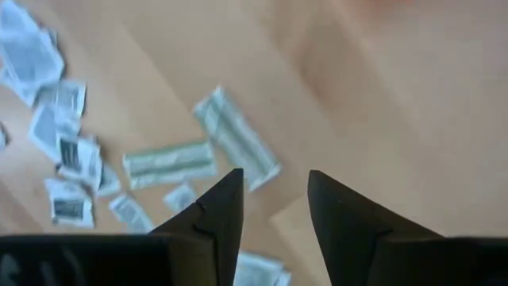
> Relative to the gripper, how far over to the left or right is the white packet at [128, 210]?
My estimate is 137 mm to the left.
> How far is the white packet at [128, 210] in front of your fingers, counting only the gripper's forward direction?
120 mm along the approach axis.
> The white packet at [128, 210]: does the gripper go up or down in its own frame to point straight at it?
It's down in the gripper's frame.
